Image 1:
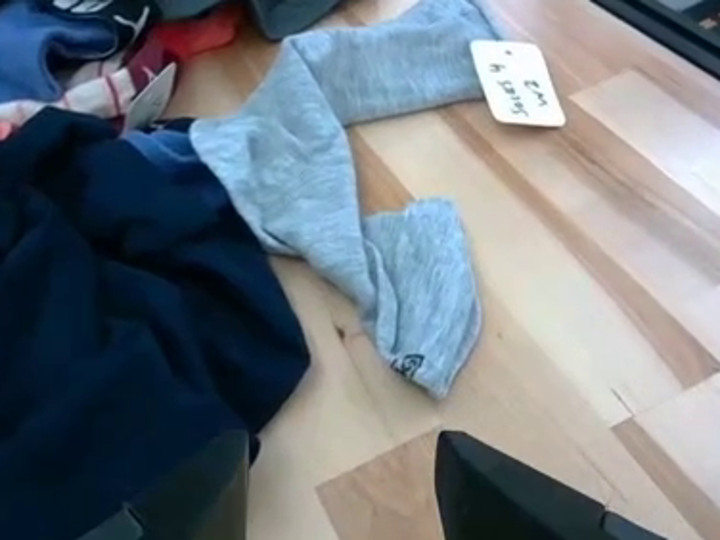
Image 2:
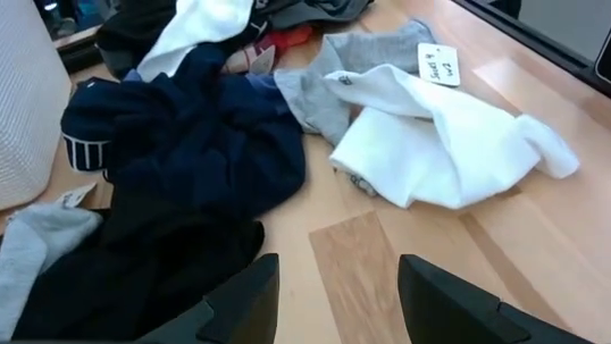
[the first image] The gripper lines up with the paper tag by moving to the right.
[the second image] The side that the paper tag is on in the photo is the right.
